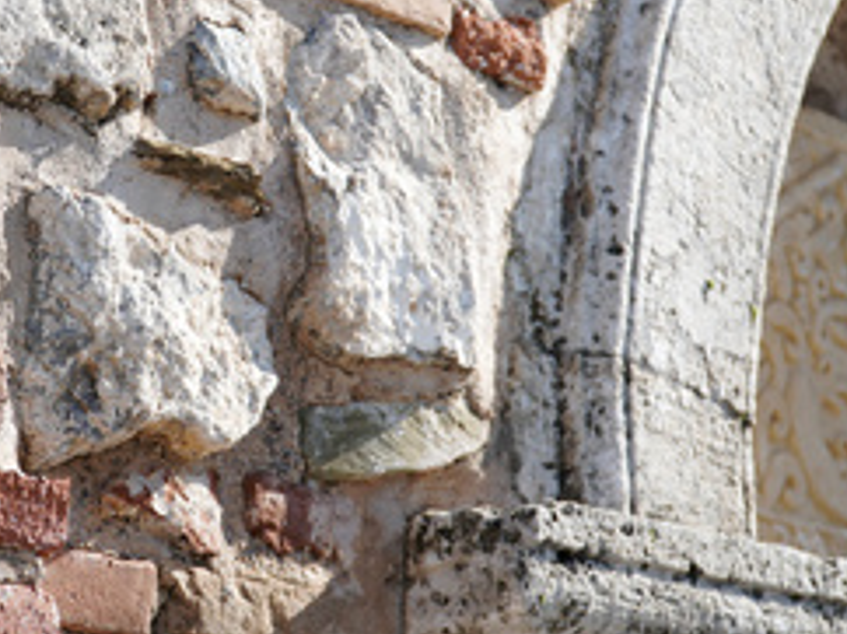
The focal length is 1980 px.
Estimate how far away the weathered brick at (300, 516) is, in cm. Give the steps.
Edges: (242, 516), (346, 517)
Real size ≈ 10.3 cm
Size in pixels = √((346 − 242)² + (517 − 516)²) = 104 px
Depth = focal length × real size ÷ size in pixels = 1980 × 10.3 ÷ 104 = 196.1 cm
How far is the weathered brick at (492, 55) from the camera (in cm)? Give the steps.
Edges: (448, 39), (548, 60)
Real size ≈ 11.8 cm
Size in pixels = √((548 − 448)² + (60 − 39)²) = 102 px
Depth = focal length × real size ÷ size in pixels = 1980 × 11.8 ÷ 102 = 229.1 cm
